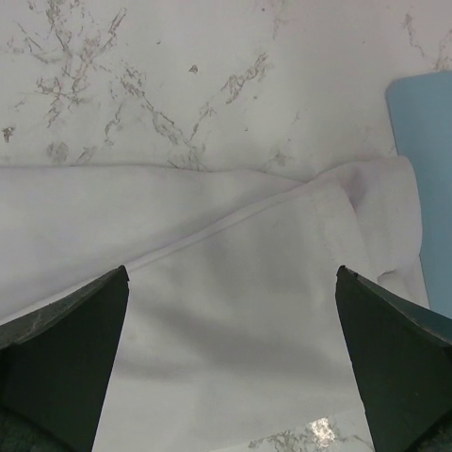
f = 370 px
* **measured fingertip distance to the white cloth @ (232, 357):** 0.09 m
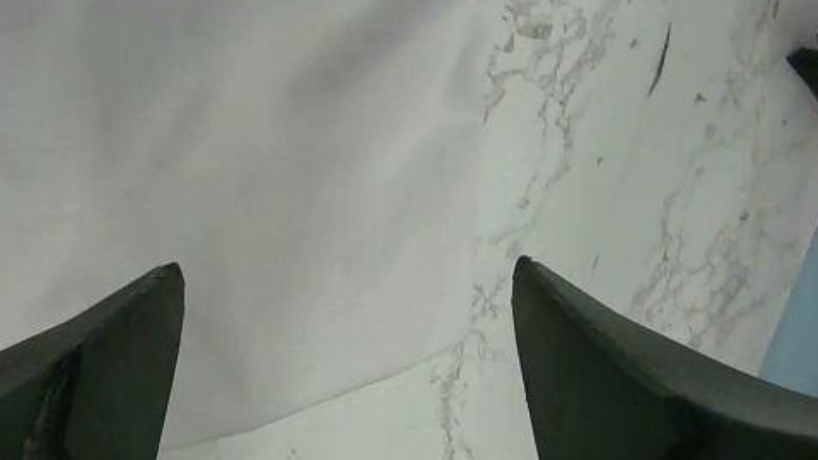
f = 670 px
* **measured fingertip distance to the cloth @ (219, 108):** 0.10 m
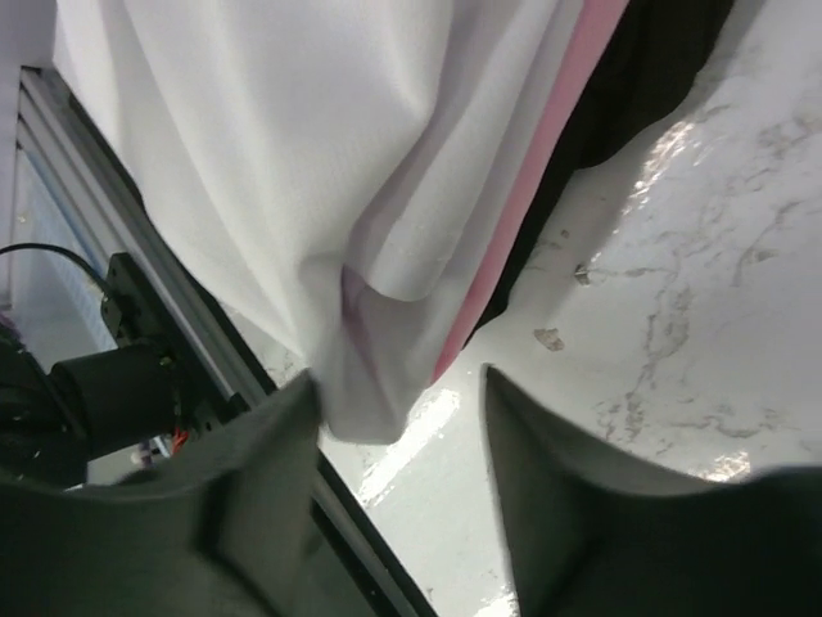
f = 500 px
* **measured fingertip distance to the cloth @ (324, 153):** 0.07 m
